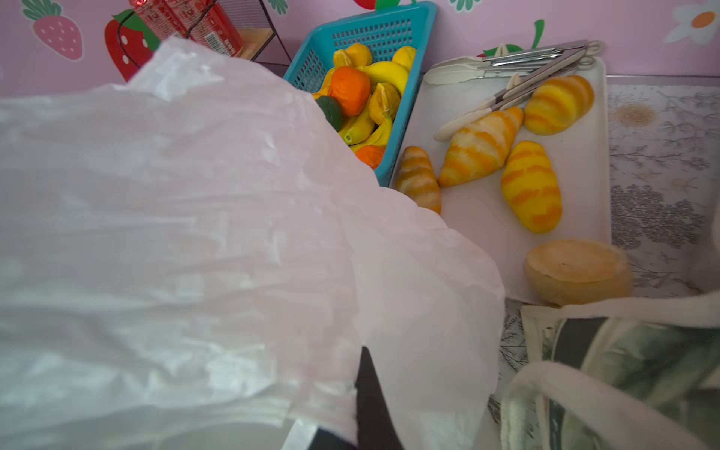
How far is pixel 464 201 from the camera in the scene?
0.36 m

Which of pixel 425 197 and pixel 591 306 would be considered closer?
pixel 591 306

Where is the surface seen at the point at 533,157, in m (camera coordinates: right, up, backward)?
(0.226, 0.073, -0.320)

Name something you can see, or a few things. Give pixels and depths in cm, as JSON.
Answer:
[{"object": "round bun", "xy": [576, 271], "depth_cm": 23.3}, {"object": "white tray", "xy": [576, 156], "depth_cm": 33.5}, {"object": "canvas tote", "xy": [623, 358], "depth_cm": 12.5}]

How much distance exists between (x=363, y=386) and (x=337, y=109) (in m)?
0.40

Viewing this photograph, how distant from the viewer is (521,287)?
0.29 m

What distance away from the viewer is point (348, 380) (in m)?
0.07

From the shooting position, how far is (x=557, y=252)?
258 mm

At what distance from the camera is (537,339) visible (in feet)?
0.84

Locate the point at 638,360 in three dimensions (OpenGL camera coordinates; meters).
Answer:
(0.135, -0.064, -0.121)

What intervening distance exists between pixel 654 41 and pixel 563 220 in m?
0.28

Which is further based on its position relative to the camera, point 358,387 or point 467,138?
point 467,138

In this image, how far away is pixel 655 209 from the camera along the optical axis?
0.938 ft

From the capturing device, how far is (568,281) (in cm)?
23.1

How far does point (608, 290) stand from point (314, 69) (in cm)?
57.0

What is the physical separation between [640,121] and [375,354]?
460mm

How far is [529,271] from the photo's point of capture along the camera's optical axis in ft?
0.87

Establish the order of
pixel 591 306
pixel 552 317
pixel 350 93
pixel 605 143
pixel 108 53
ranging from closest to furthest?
pixel 591 306
pixel 552 317
pixel 605 143
pixel 350 93
pixel 108 53
